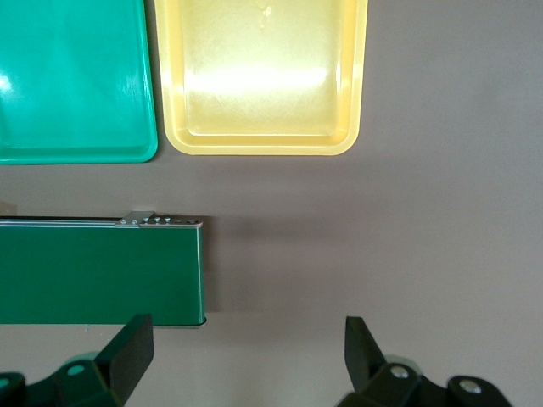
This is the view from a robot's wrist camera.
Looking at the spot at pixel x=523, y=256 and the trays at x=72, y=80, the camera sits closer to the trays at x=72, y=80.
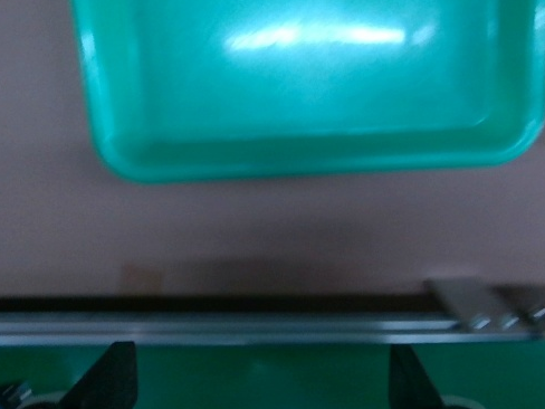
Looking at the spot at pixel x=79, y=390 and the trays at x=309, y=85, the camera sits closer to the spot at pixel x=79, y=390.
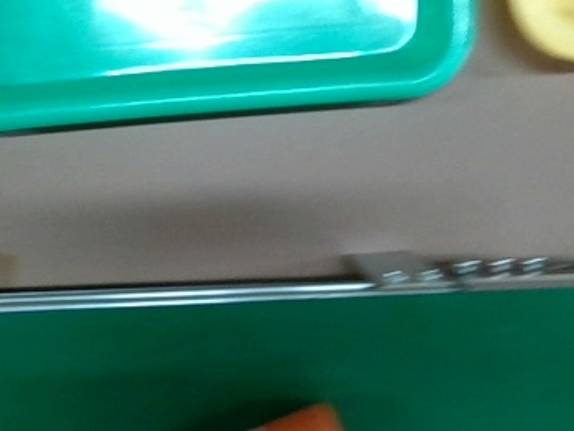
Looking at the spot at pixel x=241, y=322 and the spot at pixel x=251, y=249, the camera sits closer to the spot at pixel x=241, y=322.
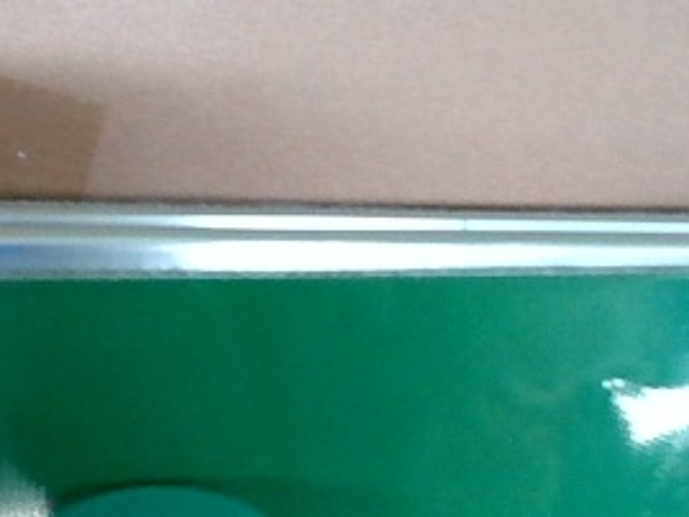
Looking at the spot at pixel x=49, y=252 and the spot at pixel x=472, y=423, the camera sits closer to the spot at pixel x=49, y=252.
